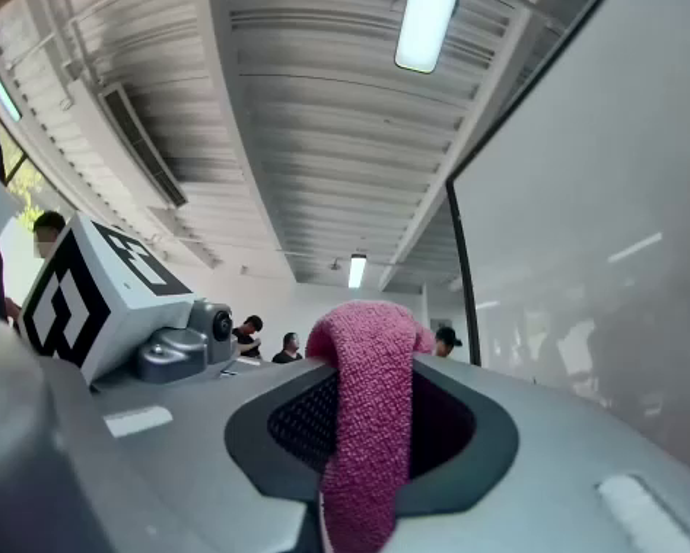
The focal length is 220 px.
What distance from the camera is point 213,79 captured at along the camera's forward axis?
1064 mm

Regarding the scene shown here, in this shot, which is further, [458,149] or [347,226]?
[347,226]

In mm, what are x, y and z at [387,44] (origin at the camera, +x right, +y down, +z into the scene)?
(189, -1328, 860)

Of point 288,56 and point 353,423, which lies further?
point 288,56

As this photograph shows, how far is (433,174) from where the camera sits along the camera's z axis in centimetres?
178.5

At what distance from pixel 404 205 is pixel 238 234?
2.676 meters

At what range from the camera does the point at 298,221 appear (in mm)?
2904

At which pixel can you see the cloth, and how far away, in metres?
(363, 432), 0.080 metres

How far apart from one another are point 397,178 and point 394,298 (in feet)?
9.057

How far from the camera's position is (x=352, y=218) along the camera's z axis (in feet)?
8.782

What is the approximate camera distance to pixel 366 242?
319.9 centimetres

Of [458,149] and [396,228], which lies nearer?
[458,149]

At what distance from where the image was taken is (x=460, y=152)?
4.380 ft

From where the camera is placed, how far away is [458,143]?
1314mm

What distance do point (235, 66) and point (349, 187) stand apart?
1.457 metres

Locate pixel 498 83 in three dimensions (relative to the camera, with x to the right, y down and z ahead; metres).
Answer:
(0.841, -1.085, 0.787)

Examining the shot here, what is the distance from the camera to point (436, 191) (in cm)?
176.5

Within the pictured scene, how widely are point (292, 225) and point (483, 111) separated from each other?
8.557ft
